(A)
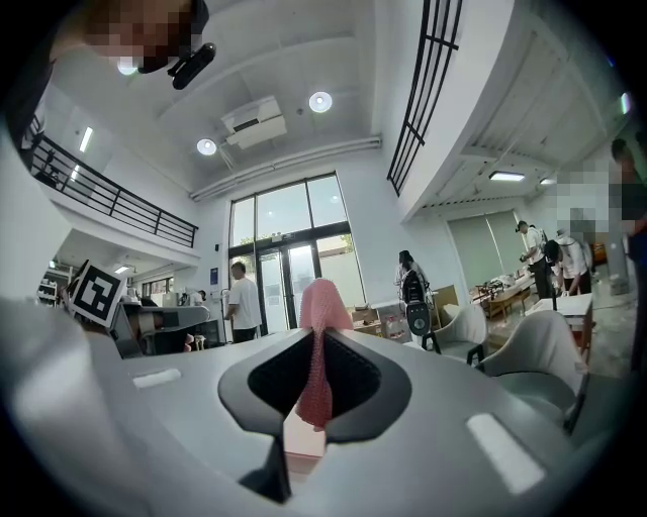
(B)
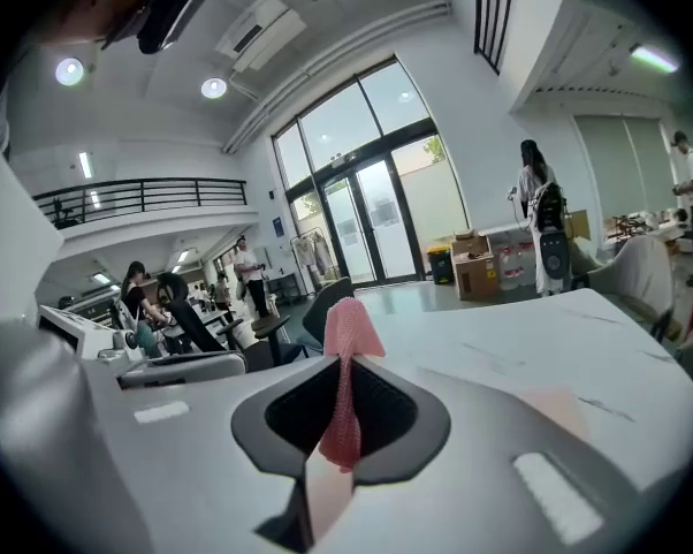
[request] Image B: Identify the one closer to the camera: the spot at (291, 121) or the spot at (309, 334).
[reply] the spot at (309, 334)
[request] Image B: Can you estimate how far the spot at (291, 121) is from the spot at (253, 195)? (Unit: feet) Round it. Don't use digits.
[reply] seven feet
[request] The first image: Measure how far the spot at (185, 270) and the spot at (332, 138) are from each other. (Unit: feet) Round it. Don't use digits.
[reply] nineteen feet
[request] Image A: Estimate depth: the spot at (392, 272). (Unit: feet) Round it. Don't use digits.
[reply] ten feet
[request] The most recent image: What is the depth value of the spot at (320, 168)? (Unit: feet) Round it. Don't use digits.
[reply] eleven feet
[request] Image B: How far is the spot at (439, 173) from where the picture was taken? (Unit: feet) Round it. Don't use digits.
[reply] eight feet
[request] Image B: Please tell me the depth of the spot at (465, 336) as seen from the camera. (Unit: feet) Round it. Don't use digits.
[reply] one foot
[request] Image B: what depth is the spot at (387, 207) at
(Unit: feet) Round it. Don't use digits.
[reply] ten feet
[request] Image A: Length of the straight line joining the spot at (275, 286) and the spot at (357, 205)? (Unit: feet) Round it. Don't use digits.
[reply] nine feet
